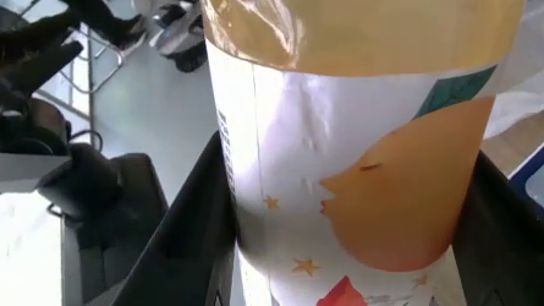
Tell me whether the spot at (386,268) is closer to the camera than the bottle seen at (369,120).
no

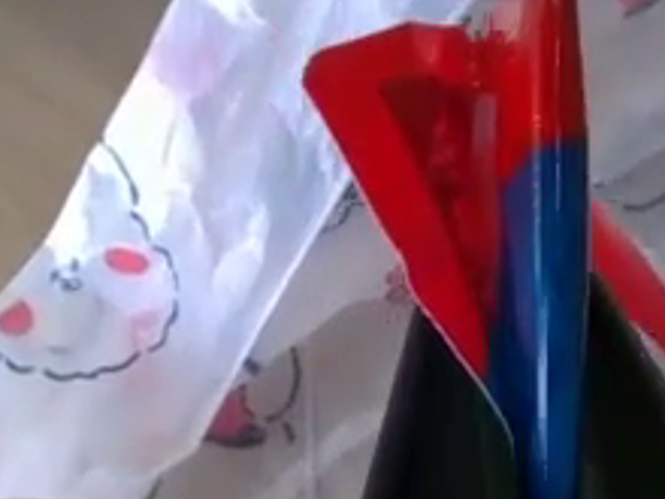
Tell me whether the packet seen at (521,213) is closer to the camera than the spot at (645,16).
yes

